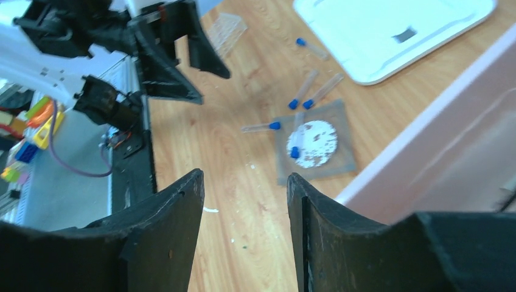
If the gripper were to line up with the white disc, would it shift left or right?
right
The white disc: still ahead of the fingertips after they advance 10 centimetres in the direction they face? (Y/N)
Y.
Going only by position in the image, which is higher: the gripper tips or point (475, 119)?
Point (475, 119).
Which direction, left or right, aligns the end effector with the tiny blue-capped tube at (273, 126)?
right
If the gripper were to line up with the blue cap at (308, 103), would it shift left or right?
right
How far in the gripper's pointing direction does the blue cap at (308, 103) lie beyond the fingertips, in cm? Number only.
25.9
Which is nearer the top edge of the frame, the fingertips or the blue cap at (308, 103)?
The blue cap at (308, 103).
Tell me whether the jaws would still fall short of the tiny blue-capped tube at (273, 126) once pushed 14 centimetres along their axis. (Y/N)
Y.
